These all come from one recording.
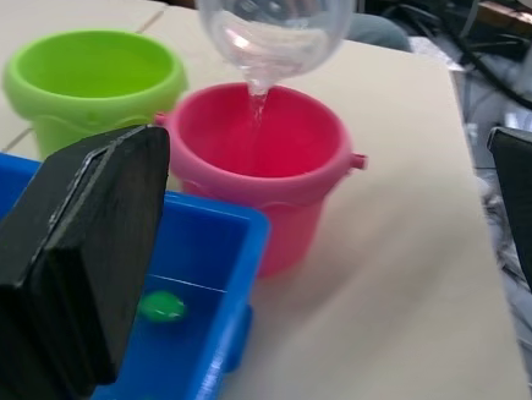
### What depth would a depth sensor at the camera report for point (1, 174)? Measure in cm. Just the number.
27.6

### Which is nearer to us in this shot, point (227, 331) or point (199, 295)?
point (227, 331)

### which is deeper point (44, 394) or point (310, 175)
point (310, 175)

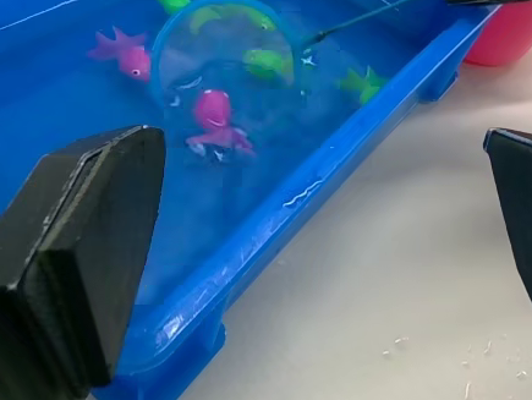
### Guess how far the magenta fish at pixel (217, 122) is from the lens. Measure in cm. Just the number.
22.9

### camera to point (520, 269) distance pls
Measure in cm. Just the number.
8.6

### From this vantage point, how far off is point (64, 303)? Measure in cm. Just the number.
6.3

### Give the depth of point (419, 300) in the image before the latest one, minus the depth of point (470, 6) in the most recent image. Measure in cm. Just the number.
8.6

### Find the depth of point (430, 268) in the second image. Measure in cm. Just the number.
22.5

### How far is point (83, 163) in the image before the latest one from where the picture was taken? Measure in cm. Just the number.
7.2

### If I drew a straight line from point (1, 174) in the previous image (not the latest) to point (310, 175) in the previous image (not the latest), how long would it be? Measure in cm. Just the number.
17.2

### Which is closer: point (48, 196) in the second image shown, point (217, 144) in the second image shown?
point (48, 196) in the second image shown

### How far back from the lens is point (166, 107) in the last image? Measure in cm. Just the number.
23.1

